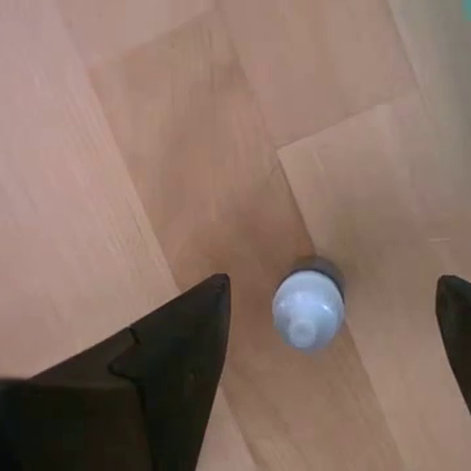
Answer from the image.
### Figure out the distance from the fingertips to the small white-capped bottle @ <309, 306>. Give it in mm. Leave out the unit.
12

